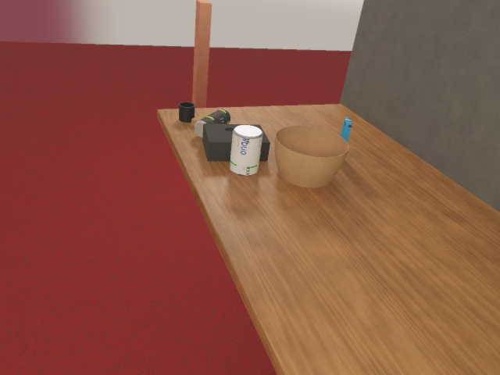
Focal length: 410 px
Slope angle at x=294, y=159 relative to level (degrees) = 84
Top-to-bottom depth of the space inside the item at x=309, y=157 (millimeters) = 92
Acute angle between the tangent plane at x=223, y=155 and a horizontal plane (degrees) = 90
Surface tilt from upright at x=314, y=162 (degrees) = 5
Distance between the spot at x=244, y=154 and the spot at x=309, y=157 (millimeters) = 160
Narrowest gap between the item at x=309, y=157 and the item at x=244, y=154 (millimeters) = 33
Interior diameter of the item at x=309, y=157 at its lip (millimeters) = 182
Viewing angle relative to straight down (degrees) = 59
